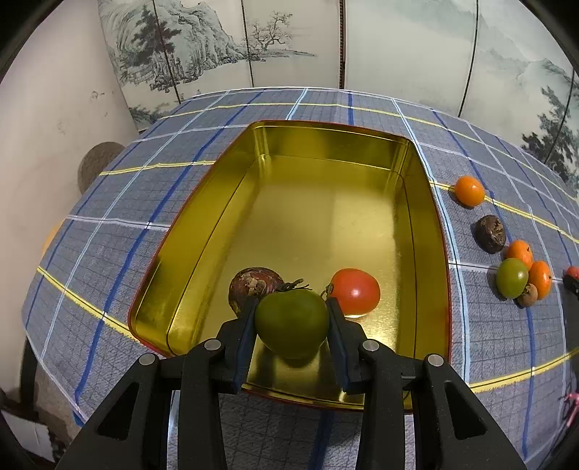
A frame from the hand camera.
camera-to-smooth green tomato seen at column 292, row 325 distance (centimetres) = 9.3
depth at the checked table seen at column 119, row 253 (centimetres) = 18.7
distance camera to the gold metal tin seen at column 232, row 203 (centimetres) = 20.9
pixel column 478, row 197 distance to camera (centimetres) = 17.7
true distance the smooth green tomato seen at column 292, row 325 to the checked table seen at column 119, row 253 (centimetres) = 20.7
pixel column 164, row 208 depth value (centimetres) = 22.0
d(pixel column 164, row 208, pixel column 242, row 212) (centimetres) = 10.0
